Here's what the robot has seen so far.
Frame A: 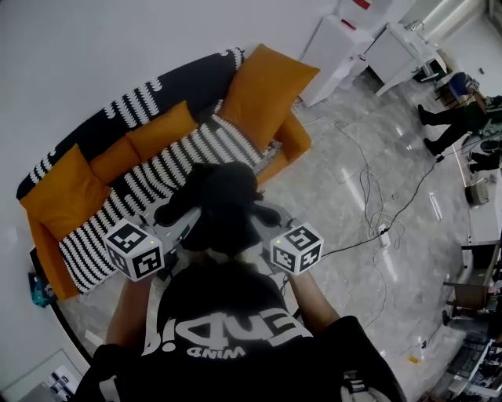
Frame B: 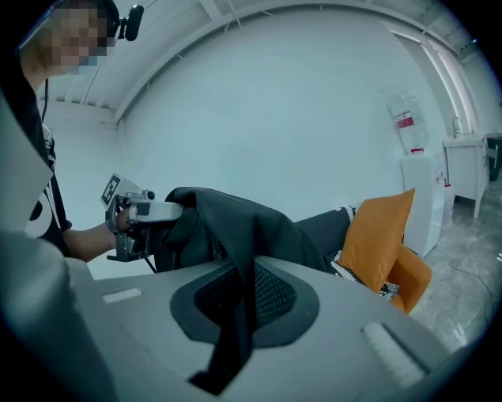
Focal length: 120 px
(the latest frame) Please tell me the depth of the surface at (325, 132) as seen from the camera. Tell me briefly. Maybe 75.1 cm.
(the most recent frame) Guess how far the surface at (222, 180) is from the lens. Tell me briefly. Close to 99.8 cm.
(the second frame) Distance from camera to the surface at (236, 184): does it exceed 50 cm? Yes.
